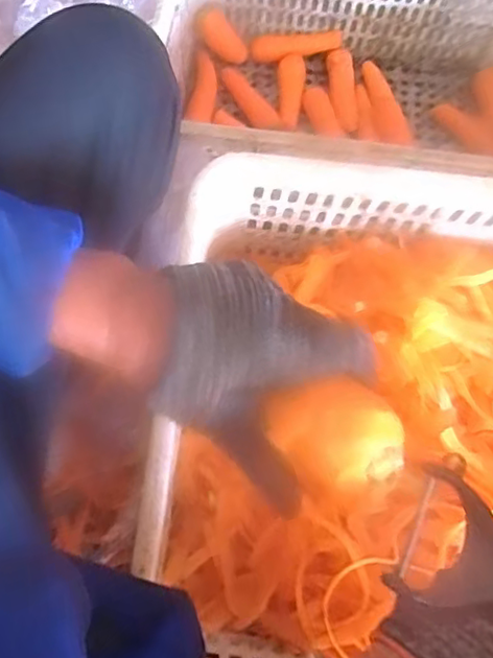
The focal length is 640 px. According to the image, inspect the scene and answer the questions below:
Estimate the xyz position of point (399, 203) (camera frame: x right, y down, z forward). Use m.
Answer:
(0.149, -0.130, 0.631)

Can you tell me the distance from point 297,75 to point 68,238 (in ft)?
2.30

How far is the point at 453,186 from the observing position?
0.60 meters

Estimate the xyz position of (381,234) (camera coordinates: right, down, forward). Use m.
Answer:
(0.144, -0.110, 0.701)

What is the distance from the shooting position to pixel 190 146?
656 millimetres

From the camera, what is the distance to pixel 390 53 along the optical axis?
0.97m

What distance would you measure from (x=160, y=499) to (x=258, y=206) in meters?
0.31

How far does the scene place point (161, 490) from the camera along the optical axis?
0.53m

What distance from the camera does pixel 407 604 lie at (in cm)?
33.9

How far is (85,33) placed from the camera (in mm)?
453

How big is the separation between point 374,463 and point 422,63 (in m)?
0.83

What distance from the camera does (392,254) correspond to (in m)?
0.70

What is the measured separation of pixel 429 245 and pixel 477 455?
0.669ft

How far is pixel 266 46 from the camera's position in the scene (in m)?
0.95

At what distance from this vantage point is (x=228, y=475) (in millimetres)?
645

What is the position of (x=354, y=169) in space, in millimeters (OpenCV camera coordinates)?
(100, -154, 591)
